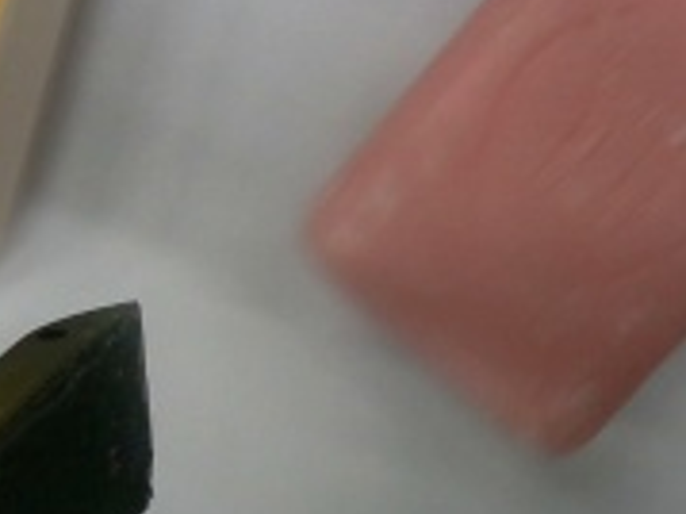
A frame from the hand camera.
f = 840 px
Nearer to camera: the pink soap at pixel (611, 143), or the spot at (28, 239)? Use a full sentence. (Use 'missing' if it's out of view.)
For the pink soap at pixel (611, 143) versus the spot at (28, 239), closer to the camera is the pink soap at pixel (611, 143).
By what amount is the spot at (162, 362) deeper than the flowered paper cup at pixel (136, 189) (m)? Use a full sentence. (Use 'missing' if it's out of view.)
missing
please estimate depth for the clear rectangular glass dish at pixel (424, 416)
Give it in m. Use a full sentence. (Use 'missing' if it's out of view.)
missing
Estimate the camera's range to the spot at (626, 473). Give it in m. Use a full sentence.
The depth of the spot at (626, 473) is 0.141 m.
